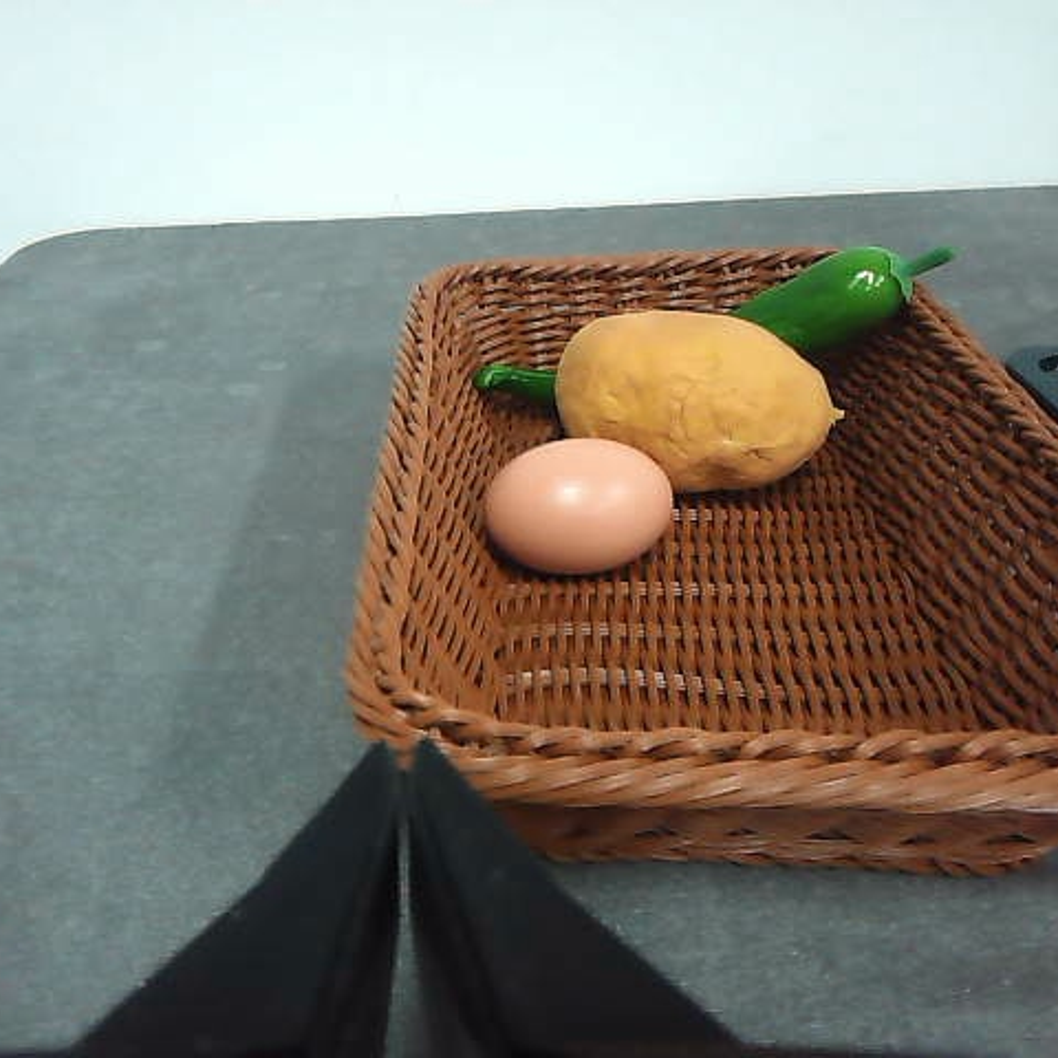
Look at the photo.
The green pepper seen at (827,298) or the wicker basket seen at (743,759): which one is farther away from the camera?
The green pepper
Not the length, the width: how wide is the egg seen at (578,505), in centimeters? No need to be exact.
About 6 cm
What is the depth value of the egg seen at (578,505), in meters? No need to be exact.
About 0.30 m
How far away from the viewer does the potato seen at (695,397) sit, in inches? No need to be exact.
About 13 in
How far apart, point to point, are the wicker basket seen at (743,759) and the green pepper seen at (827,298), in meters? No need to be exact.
About 0.23 m
